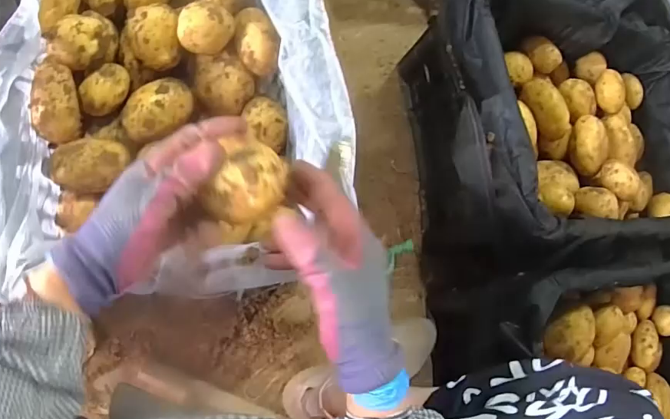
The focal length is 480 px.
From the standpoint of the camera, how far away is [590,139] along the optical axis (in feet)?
2.118

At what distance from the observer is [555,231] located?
0.512m

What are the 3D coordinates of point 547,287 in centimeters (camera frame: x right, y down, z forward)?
(24.6, 7.7, 49.6)

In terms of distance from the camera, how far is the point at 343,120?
17.90 inches

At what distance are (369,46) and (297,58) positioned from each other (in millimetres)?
393

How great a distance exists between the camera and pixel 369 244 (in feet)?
1.132

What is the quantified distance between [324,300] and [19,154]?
13.65 inches

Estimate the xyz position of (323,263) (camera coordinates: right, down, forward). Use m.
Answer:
(-0.008, 0.037, 0.321)

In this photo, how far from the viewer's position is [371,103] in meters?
0.802

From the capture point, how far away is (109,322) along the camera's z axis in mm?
628

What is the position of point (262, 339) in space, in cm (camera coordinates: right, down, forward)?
(-10.4, 19.2, 68.0)

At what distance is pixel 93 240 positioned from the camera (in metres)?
0.271

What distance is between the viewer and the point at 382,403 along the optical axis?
325 millimetres

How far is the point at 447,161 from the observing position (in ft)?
2.110

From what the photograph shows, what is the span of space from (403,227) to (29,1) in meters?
0.626
